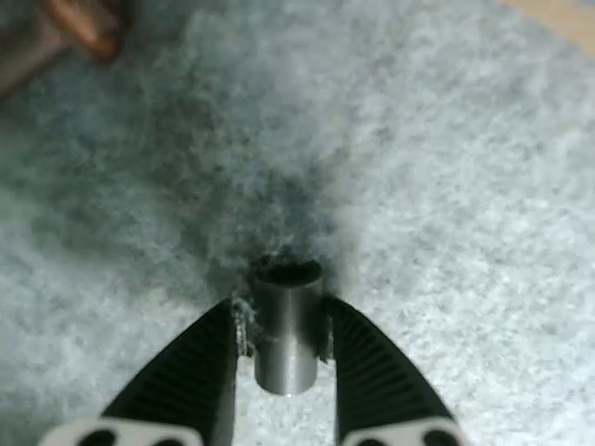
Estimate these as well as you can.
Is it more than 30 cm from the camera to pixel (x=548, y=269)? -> No
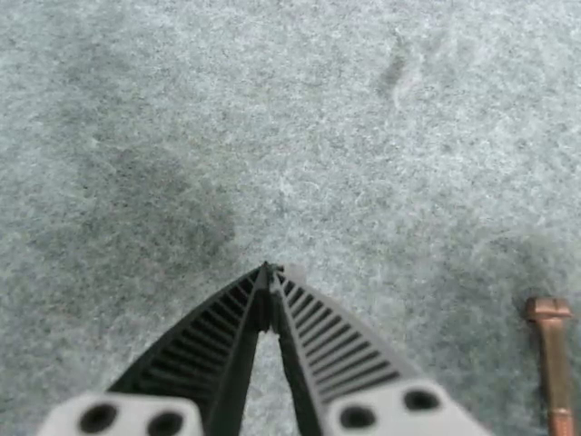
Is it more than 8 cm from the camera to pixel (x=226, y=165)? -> Yes
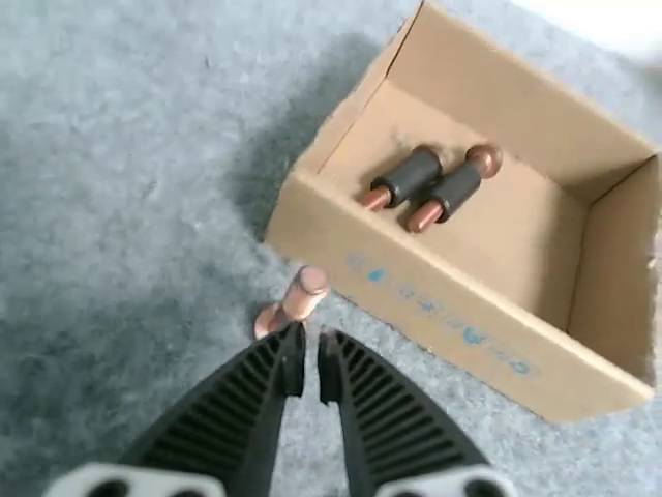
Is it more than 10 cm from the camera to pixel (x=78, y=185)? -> Yes
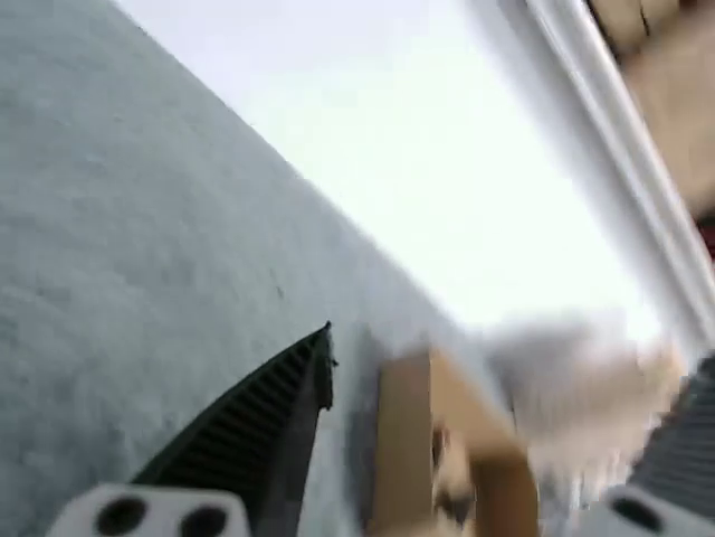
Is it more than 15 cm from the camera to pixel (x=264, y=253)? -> Yes
